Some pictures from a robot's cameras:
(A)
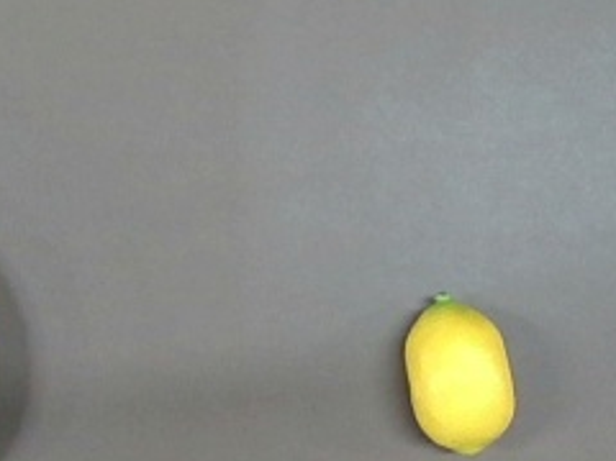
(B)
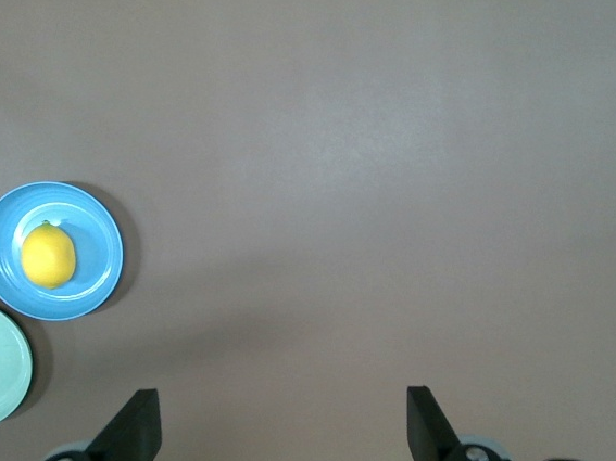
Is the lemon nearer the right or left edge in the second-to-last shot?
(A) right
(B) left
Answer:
A
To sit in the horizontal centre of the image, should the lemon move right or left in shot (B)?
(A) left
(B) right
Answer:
B
